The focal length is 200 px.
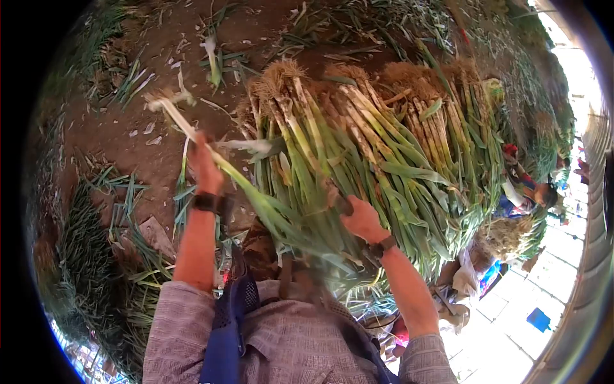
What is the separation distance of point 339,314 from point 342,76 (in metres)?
0.72

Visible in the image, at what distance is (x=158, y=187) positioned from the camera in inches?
40.24

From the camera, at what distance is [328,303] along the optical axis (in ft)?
1.10

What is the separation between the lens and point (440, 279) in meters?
1.71

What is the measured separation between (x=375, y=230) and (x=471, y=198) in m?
0.63

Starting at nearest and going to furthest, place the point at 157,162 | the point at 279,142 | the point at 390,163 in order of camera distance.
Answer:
the point at 390,163 < the point at 279,142 < the point at 157,162

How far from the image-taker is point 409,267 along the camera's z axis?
36.6 centimetres

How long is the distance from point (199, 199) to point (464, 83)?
122.8 centimetres

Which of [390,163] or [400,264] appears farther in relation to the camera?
[390,163]

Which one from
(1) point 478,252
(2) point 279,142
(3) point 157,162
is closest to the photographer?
(2) point 279,142

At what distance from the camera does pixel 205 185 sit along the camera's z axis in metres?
0.35

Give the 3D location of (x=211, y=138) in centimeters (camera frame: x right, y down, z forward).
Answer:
(-68.3, -35.6, 105.3)

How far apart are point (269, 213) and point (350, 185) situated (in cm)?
25.8

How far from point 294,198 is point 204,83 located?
3.271 feet

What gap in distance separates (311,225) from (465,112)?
1.00 m

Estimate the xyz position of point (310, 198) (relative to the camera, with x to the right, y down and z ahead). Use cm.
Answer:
(-3.3, 1.0, 63.2)

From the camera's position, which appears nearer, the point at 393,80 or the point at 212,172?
the point at 212,172

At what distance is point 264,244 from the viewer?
0.70m

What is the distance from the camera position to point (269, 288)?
0.47 metres

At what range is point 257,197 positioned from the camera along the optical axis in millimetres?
502

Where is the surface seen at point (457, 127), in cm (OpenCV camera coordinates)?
(62.1, -30.8, 69.7)

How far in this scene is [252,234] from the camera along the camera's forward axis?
0.80m
